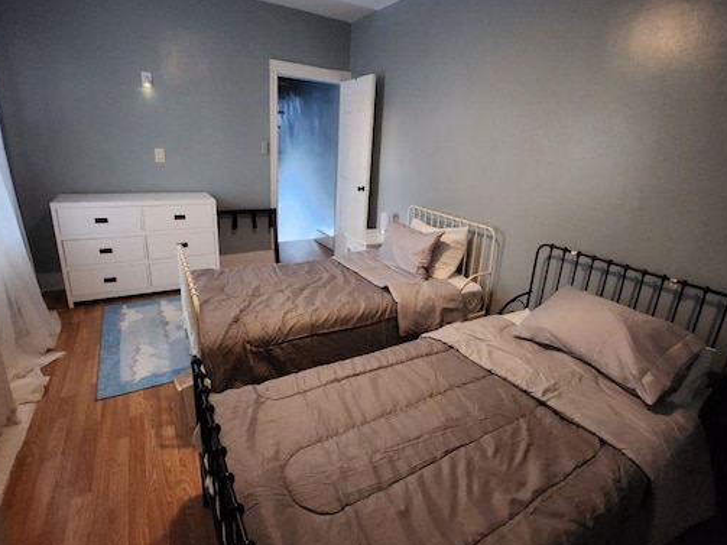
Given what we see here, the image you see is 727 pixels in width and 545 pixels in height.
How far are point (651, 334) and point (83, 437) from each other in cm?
266

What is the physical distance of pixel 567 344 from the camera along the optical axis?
165 cm

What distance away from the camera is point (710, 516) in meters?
1.37

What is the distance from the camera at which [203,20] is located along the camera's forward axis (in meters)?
3.27

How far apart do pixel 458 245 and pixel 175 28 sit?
123 inches

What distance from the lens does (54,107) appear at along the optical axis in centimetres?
301

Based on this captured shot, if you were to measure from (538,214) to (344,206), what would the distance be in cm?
235

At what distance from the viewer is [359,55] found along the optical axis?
3824 millimetres

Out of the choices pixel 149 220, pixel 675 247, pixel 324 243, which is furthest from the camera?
pixel 324 243

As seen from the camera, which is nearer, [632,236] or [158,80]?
[632,236]

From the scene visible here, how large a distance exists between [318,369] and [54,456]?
134cm

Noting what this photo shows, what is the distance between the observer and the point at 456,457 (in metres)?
1.18

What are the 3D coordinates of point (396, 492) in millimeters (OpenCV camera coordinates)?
(95, 604, 1055)

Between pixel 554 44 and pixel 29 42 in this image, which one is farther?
pixel 29 42

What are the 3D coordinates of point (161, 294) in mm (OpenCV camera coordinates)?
(-1873, 185, 3494)

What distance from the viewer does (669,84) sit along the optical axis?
5.33 ft

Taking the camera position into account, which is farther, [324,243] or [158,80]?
[324,243]

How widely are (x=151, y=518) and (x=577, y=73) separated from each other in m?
2.97

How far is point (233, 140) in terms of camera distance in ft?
12.2

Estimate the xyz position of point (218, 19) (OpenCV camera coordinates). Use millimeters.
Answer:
(-1335, -2357, 3314)

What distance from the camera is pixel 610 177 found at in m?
1.91

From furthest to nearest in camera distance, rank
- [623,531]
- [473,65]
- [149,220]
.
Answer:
[149,220] > [473,65] > [623,531]

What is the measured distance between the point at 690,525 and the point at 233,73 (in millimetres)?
4335
